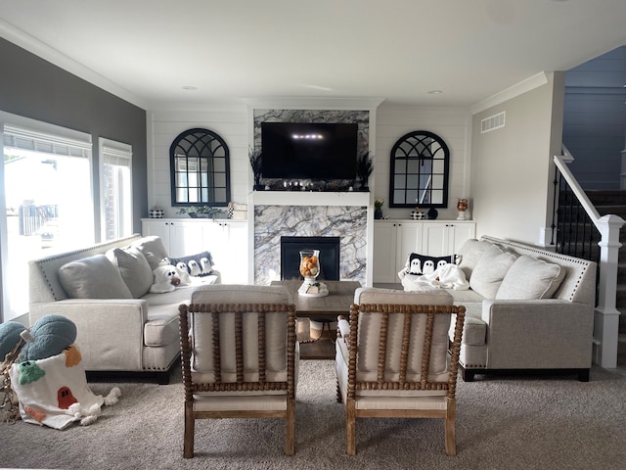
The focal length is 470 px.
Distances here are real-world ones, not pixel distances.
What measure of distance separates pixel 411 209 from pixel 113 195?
4.09 metres

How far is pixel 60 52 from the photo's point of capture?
13.7 feet

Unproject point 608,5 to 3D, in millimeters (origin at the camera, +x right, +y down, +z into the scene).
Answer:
(1878, -1456, 3012)

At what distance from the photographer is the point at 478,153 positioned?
21.7 feet

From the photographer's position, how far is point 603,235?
3.81 m

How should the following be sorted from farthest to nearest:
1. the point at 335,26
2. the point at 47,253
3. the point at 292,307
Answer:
the point at 47,253 → the point at 335,26 → the point at 292,307

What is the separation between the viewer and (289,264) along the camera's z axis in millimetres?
6602

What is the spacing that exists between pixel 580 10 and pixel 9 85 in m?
4.09

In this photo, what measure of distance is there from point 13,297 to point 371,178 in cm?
448

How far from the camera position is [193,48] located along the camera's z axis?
160 inches

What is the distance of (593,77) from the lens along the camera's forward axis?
6.18 meters

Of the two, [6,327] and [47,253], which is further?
[47,253]

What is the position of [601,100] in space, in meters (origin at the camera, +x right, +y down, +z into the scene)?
(3.75, -1.75, 6.18)

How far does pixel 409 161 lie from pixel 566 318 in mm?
3916

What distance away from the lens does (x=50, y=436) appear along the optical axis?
2.67 meters

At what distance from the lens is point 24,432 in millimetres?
2709

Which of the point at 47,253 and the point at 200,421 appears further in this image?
the point at 47,253

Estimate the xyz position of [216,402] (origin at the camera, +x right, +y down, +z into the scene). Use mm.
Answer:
(-499, 869, 2457)

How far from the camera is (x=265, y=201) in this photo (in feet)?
20.9

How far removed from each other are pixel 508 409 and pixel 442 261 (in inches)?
97.6

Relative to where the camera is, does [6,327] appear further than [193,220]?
No

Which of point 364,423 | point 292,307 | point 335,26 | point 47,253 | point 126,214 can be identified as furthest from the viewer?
point 126,214

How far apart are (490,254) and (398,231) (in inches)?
80.7
